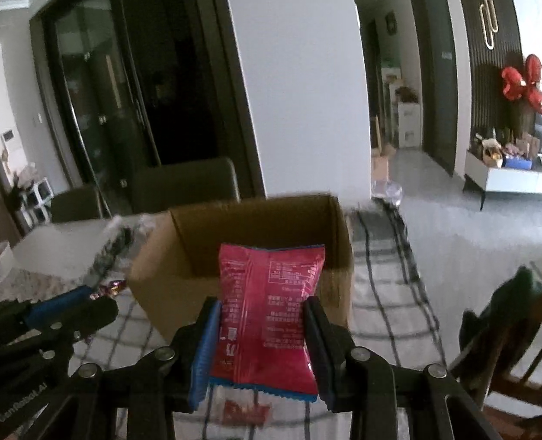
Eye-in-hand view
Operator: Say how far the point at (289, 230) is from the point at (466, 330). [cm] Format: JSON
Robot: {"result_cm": 35}
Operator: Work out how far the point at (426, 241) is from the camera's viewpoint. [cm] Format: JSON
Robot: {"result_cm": 153}
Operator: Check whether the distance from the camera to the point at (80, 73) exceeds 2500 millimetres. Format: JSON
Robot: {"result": false}
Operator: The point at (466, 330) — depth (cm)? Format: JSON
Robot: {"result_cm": 33}
